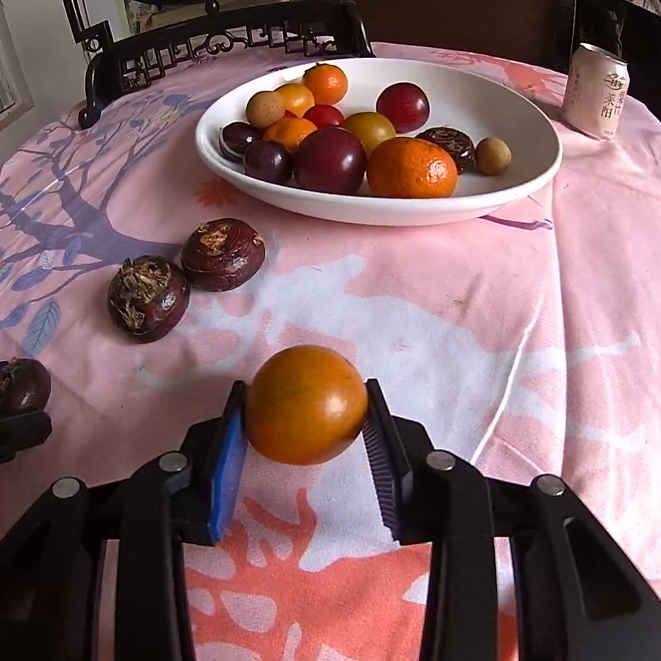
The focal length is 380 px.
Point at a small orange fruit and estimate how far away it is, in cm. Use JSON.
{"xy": [306, 404], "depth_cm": 9.7}
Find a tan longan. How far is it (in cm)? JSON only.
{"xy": [494, 156], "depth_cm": 19.8}
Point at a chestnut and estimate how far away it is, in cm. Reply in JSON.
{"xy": [19, 386], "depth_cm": 12.4}
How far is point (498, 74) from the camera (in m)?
0.38
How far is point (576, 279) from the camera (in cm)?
15.8
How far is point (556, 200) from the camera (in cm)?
20.1
